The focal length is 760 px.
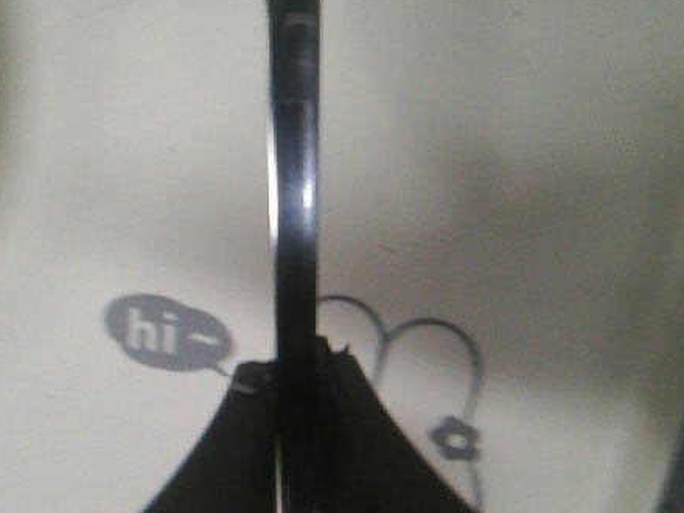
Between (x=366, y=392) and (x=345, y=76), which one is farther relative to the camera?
(x=345, y=76)

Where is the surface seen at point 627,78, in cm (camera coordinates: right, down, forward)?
(6.1, -3.8, 16.8)

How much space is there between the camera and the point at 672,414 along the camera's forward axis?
0.18 metres

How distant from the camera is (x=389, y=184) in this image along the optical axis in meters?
0.18

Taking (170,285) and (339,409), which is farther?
(170,285)

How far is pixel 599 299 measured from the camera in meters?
0.18

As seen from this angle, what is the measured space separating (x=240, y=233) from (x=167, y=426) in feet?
0.18

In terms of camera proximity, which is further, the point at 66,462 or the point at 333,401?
the point at 66,462

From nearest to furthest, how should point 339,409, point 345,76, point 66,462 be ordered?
point 339,409
point 345,76
point 66,462

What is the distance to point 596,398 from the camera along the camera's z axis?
0.610 ft

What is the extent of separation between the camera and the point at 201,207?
17.9 centimetres

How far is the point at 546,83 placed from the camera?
16.9 cm

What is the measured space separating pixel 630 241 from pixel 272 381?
0.344 ft

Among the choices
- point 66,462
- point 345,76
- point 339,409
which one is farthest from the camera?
point 66,462

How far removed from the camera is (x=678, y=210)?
0.567 feet

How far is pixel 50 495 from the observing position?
0.20m

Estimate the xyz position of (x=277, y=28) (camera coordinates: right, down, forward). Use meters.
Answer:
(-0.007, -0.023, 0.076)

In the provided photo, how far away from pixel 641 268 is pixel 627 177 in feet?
0.07

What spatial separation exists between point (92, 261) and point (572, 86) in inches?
4.63

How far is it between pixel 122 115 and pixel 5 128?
0.092 ft

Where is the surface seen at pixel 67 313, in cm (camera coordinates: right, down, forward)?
(-6.8, 1.4, 18.6)

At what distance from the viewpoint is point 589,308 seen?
0.593 ft

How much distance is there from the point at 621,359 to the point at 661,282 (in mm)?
20
